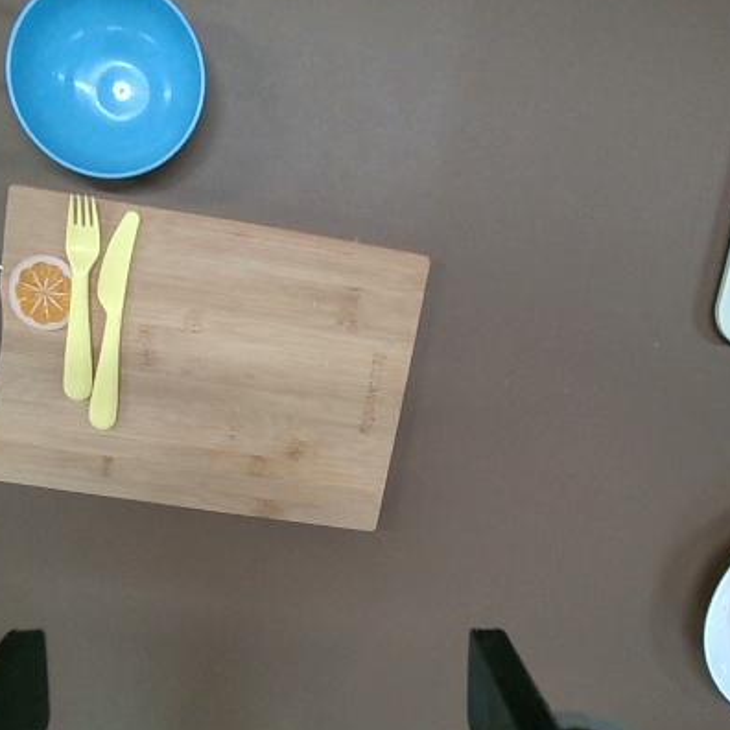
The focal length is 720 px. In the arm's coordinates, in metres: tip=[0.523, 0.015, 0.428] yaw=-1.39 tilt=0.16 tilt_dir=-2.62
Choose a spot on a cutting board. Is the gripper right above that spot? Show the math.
Cutting board: pixel (268, 338)
Going straight down, the gripper lands at: (261, 325)
Error right in the picture ≈ 0.005 m
Error up in the picture ≈ -0.010 m
Picture right, in the arm's axes = (cos(yaw), sin(yaw)) = (cos(-1.39), sin(-1.39)) = (0.180, -0.984)
Picture up, in the arm's axes = (-sin(yaw), cos(yaw)) = (0.984, 0.180)
Move = error right × picture right + error up × picture up = 0.005 × (0.180, -0.984) + (-0.010) × (0.984, 0.180) = (-0.009, -0.007) m
New position = tip + move = (0.523, 0.015) + (-0.009, -0.007) = (0.514, 0.008) m
Length of the move = √((-0.009)² + (-0.007)²) = 0.011 m
Lined up (within 0.02 m)? 0.011 < 0.02, so yes
